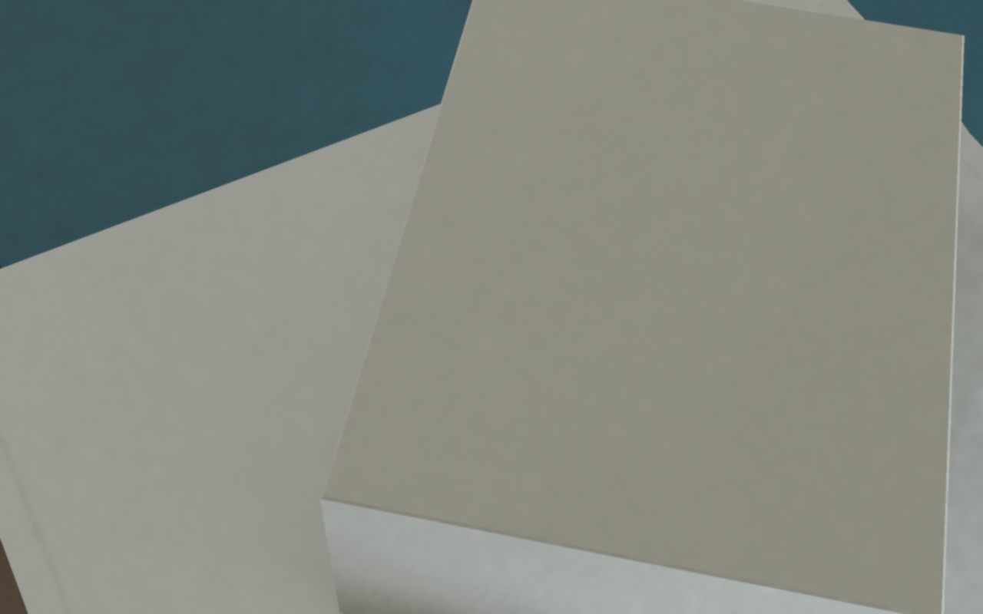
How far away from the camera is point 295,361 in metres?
0.524

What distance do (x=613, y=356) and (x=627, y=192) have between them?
0.062 m

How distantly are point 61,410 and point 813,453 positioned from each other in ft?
0.847

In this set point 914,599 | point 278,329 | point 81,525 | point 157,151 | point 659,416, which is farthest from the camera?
point 157,151

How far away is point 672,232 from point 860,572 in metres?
0.122

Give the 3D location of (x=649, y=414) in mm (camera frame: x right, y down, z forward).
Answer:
(45, 31, 421)

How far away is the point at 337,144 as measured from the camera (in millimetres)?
581

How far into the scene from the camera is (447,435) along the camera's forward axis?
16.38 inches

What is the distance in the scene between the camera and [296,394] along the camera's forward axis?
516 mm

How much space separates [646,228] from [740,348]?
0.051 m

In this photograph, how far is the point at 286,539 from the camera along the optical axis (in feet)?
1.590

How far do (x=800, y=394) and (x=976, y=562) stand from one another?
0.356 ft

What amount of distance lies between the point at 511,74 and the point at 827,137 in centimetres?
10.7

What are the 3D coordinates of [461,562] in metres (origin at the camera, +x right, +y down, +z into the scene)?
(-0.008, 0.073, 0.420)

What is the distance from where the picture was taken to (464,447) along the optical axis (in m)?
0.414

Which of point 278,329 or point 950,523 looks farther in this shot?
point 278,329

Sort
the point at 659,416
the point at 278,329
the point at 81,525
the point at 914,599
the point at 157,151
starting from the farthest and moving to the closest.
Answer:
the point at 157,151, the point at 278,329, the point at 81,525, the point at 659,416, the point at 914,599

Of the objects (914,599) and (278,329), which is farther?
(278,329)

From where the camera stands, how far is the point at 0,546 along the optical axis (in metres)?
1.169

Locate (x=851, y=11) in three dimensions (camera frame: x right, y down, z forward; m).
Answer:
(0.153, -0.126, 0.628)

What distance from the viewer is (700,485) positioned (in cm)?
40.9

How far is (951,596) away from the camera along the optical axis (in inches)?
18.79
